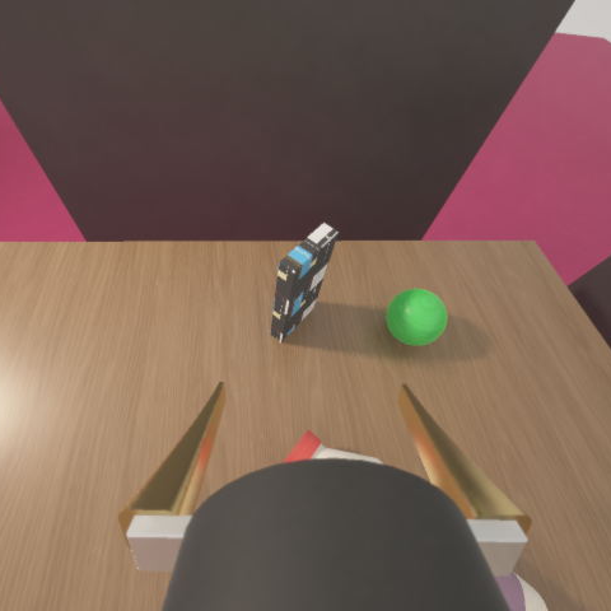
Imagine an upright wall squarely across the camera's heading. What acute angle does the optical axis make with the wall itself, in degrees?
about 34 deg
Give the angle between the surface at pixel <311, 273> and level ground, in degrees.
about 90 deg
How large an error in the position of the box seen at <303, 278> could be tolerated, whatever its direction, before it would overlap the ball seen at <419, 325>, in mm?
about 71 mm
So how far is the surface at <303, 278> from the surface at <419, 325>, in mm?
about 123 mm
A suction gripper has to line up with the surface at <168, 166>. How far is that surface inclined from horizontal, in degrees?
about 90 deg
